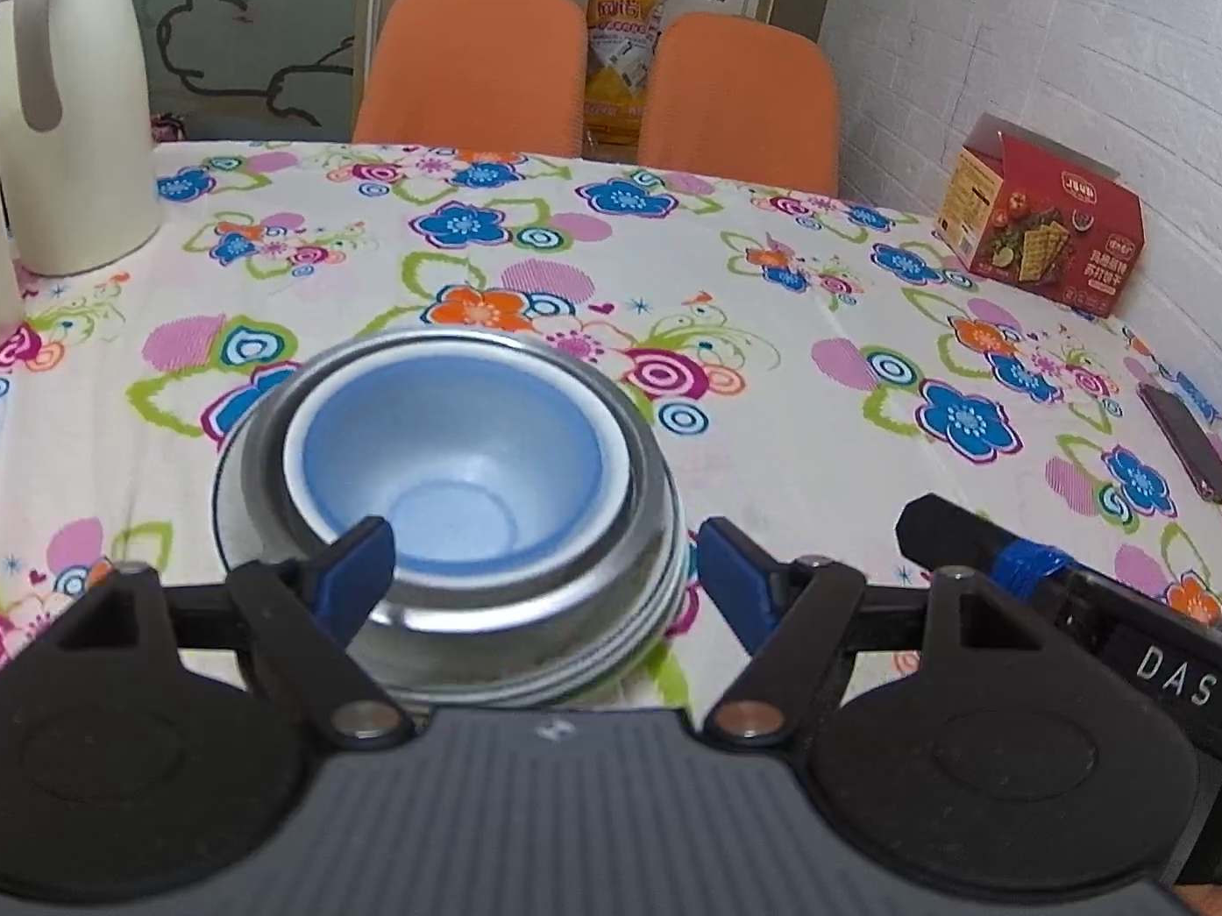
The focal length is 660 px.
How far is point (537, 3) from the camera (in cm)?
92.6
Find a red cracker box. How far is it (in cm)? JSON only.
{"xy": [1034, 216], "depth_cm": 53.3}
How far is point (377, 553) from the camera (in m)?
0.122
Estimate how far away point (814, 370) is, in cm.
39.6
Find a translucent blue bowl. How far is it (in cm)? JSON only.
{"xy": [494, 465], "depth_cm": 25.6}
